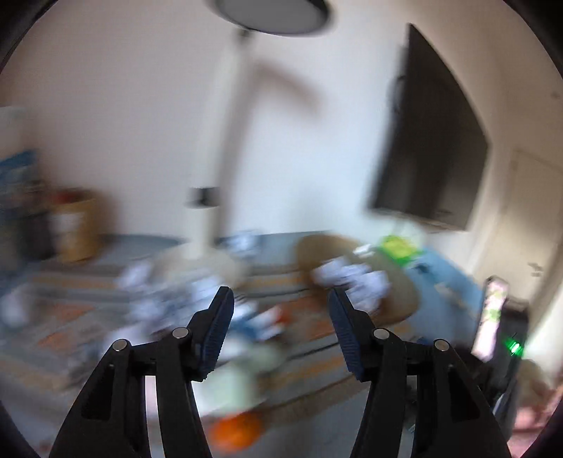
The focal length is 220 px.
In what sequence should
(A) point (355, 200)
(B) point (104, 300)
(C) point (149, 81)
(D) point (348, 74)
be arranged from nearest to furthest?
(B) point (104, 300)
(C) point (149, 81)
(D) point (348, 74)
(A) point (355, 200)

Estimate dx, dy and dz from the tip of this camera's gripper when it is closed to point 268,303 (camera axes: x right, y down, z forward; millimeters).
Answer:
(-18, 77, 214)

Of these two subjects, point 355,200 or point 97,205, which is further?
point 355,200

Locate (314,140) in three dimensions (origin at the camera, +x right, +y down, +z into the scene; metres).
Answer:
(0.079, -0.210, 0.443)

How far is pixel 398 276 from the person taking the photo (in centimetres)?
41.6

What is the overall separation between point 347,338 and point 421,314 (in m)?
0.456

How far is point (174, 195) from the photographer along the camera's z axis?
383mm

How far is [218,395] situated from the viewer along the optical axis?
0.150 meters

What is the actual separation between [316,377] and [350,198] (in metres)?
0.459

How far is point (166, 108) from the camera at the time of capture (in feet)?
0.981

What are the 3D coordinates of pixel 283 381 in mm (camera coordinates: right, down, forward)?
(5, 175, 218)

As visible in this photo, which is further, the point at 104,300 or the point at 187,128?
the point at 187,128

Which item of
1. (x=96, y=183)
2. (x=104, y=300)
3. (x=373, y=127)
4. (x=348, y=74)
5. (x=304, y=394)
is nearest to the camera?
(x=304, y=394)

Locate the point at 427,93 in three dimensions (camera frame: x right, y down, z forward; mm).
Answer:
(396, -380, 382)

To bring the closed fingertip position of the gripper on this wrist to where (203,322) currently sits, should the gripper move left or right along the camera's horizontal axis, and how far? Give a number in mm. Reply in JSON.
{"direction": "left", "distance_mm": 31}

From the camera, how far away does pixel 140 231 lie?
0.383 metres

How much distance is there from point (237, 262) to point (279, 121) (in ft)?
0.956

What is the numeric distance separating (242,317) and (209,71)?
0.402 meters

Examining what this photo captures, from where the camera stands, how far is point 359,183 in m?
0.548

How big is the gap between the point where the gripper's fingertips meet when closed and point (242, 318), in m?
0.125

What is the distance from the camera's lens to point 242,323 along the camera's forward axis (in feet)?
0.749

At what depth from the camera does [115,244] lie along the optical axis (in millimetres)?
351

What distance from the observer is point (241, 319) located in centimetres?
23.1

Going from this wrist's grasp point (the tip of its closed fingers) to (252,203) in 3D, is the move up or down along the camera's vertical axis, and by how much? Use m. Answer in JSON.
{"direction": "up", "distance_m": 0.103}

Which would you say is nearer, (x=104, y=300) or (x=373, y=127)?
(x=104, y=300)

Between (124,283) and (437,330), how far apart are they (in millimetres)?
598

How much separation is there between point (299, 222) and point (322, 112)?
267 mm
